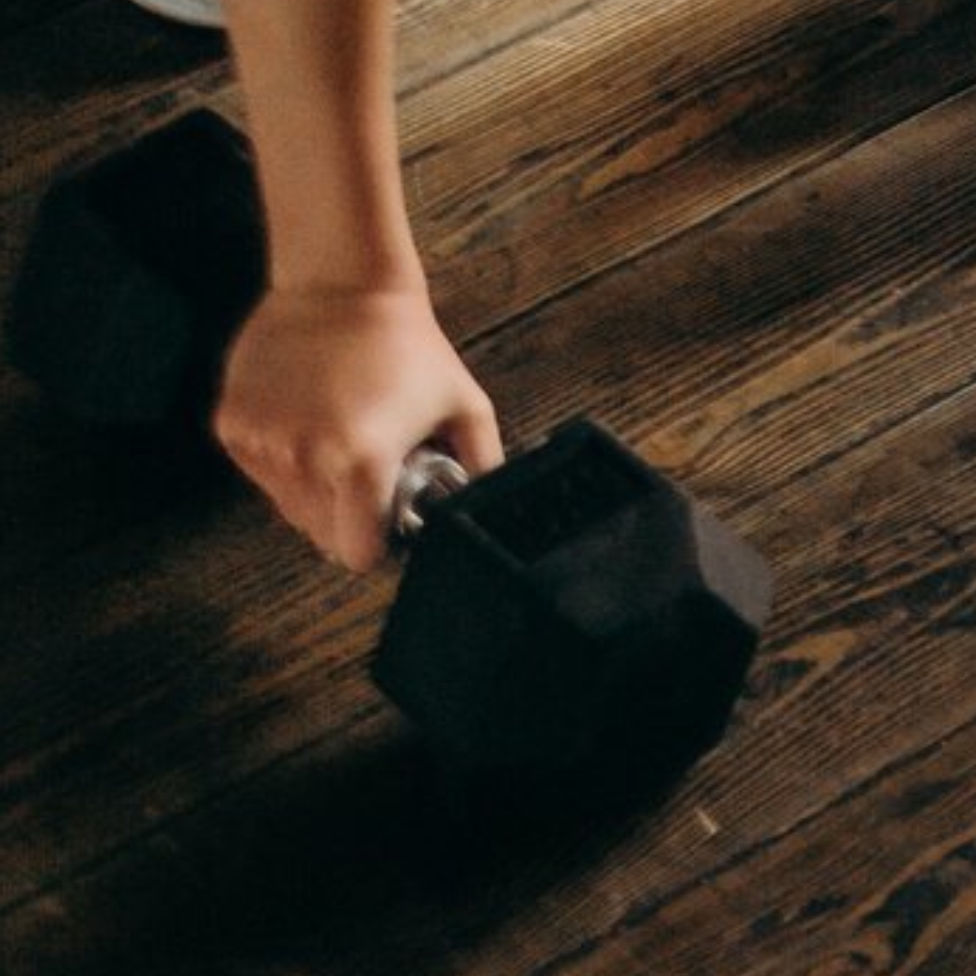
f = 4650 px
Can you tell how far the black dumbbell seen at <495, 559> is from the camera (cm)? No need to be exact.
154 cm

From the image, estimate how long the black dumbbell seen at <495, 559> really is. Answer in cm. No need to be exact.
29 cm

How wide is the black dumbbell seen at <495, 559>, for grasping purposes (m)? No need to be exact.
0.11 m

